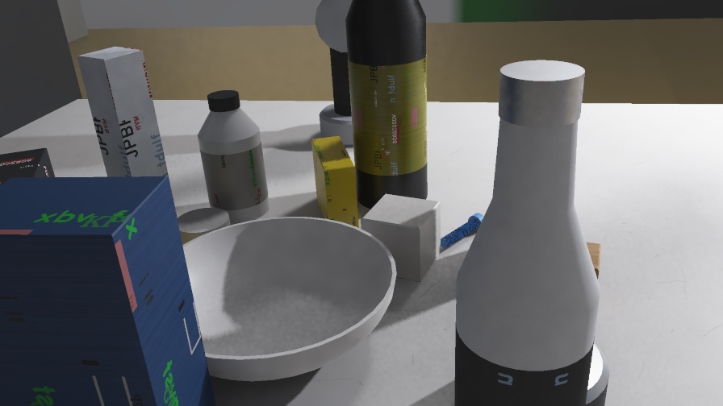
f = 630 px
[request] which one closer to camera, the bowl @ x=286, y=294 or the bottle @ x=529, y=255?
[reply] The bottle.
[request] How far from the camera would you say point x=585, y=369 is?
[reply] 26.8 centimetres.
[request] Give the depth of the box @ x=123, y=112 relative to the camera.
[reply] 56.5 centimetres.
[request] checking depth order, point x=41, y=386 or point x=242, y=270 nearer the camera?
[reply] Point x=41, y=386.
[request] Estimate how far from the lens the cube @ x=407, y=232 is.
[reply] 50.8 centimetres.
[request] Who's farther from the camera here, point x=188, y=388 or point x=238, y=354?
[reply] Point x=238, y=354.
